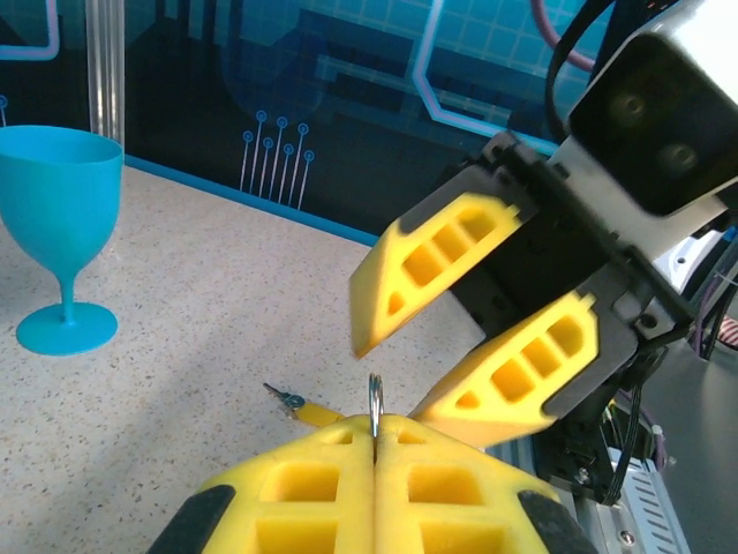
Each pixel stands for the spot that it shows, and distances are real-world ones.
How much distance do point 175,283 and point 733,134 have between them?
1.613ft

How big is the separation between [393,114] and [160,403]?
51.9 cm

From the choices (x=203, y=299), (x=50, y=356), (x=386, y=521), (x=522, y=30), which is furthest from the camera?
(x=522, y=30)

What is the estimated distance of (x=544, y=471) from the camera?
0.379m

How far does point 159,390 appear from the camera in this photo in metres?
0.361

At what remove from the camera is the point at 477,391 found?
0.404ft

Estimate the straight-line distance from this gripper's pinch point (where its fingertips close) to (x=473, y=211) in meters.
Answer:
0.082

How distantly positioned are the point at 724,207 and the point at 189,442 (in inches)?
13.35

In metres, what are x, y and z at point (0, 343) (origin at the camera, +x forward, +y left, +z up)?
(0.363, 0.301, -0.055)

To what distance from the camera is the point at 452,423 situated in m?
0.120

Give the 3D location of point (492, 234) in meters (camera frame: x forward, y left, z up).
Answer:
(0.141, -0.039, 0.013)

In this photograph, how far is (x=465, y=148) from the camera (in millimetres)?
679

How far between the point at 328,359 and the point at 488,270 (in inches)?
11.50

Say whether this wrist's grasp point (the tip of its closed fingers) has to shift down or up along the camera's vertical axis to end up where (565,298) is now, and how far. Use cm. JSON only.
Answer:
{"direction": "up", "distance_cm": 2.8}

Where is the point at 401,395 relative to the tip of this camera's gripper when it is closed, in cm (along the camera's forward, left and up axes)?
(33.5, -3.0, -7.9)

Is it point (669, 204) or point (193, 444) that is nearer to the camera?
point (669, 204)

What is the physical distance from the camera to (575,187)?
0.566 ft

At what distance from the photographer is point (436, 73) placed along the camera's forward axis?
25.39 inches

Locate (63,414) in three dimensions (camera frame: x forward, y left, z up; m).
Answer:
(0.321, 0.220, -0.100)

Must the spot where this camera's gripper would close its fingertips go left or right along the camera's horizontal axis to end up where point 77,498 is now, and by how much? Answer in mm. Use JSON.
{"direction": "left", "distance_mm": 181}

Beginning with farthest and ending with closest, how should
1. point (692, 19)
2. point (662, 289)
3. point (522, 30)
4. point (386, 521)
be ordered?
point (522, 30)
point (662, 289)
point (692, 19)
point (386, 521)

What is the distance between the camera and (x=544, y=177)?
0.154m

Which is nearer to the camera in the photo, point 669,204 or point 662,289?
point 669,204

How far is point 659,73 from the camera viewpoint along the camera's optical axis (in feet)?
0.368

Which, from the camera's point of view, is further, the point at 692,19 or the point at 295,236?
the point at 295,236

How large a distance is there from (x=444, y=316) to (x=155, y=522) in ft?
1.279

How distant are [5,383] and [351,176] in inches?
20.92
